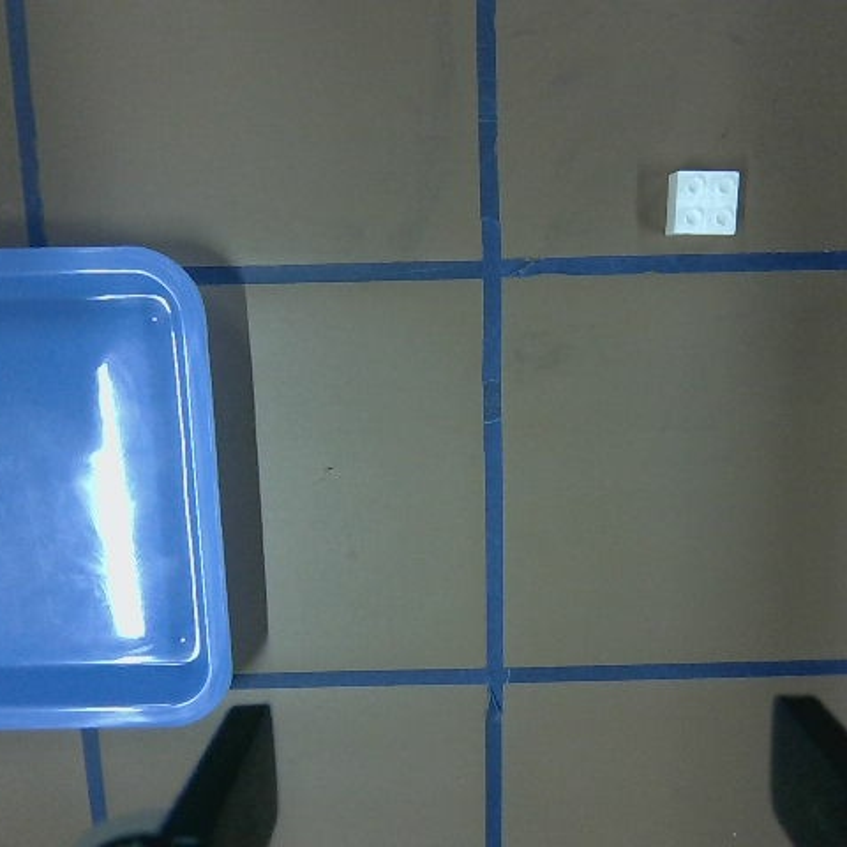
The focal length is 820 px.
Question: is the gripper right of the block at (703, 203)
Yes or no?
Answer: No.

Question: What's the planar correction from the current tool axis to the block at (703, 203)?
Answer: 0.114 meters right / 0.141 meters up.

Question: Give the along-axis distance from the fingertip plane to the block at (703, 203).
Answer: 0.280 meters.

